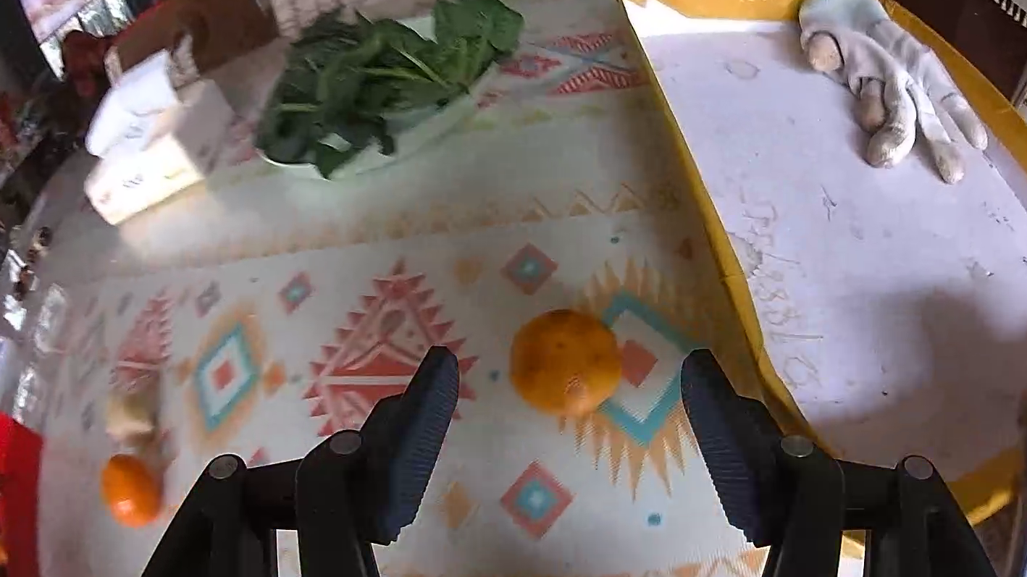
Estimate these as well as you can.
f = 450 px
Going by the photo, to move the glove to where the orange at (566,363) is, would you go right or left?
left
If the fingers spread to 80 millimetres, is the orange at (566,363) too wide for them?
no
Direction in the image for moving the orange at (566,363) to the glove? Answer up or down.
up
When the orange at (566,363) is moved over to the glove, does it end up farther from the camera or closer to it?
farther
